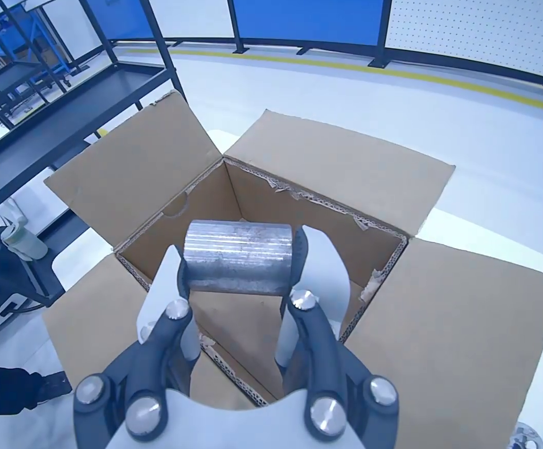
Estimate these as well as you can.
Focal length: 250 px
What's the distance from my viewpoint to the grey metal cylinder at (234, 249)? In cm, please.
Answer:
10.7cm
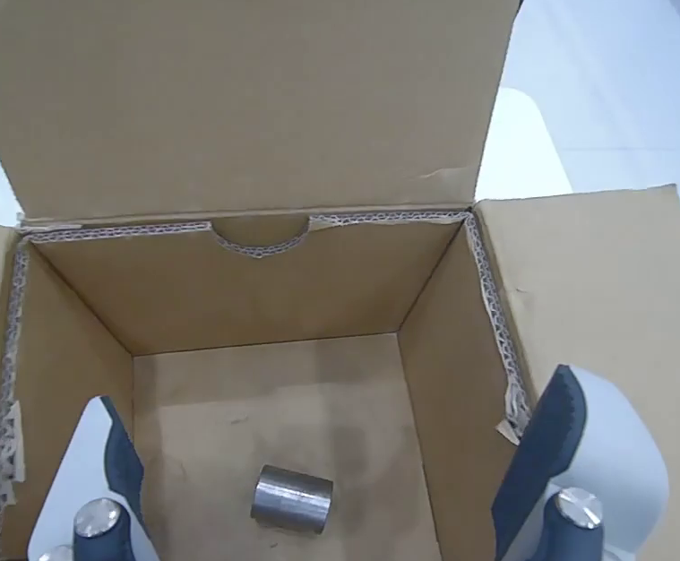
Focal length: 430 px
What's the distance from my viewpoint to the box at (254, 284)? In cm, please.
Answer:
27.2cm
